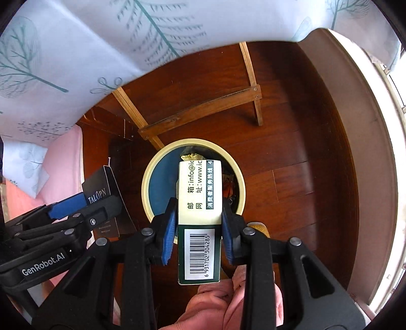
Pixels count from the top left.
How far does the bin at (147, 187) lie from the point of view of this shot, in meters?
roughly 0.359 m

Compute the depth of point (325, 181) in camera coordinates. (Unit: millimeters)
roughly 449 mm

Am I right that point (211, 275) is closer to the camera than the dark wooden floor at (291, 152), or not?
yes

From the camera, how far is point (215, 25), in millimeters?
roughly 88 mm

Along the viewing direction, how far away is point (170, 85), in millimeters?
roughly 688 mm

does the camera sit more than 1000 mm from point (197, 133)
no

